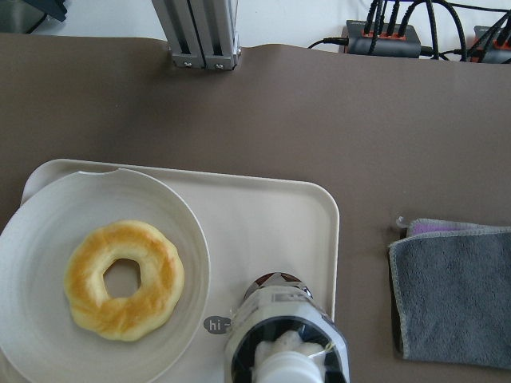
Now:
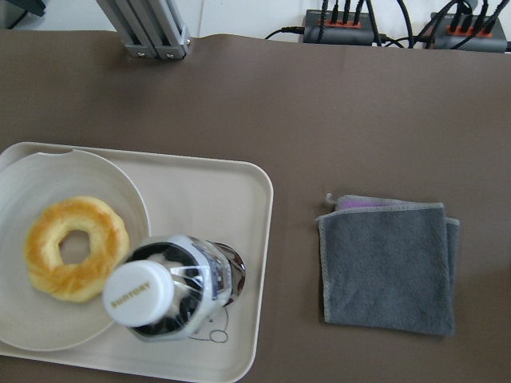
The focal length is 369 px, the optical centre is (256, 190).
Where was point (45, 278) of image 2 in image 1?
[90, 316]
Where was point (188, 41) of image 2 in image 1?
[239, 50]
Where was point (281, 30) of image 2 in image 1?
[323, 41]
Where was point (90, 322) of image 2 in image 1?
[140, 364]
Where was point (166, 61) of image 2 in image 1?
[214, 72]
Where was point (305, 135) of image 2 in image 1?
[369, 153]
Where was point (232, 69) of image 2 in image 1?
[287, 82]
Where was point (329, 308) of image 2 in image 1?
[408, 343]
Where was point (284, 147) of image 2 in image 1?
[347, 166]
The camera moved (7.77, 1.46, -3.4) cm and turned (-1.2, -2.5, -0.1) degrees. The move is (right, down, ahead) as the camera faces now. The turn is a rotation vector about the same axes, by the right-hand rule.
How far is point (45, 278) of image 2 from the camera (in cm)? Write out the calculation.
In image 1: (90, 316)
Lens distortion: small
With the camera's turn undone = (90, 316) rotated by (1.2, 2.5, 0.1) degrees = (110, 305)
Parallax in x = 110 − 45 = 65 px
Pixels from centre = 110 − 256 = -146 px
Depth = (focal length × move right − pixels from centre × move ahead) / parallax = (369 × 7.77 − (-146) × (-3.4)) / 65 = (2867.13 − 496.4) / 65 = 2370.73 / 65 = 36.5 cm
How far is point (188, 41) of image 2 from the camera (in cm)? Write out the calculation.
In image 1: (239, 50)
Lens distortion: small
With the camera's turn undone = (239, 50) rotated by (1.2, 2.5, 0.1) degrees = (255, 41)
Parallax in x = 255 − 188 = 67 px
Pixels from centre = 255 − 256 = -1 px
Depth = (focal length × move right − pixels from centre × move ahead) / parallax = (369 × 7.77 − (-1) × (-3.4)) / 67 = (2867.13 − 3.4) / 67 = 2863.73 / 67 = 42.7 cm
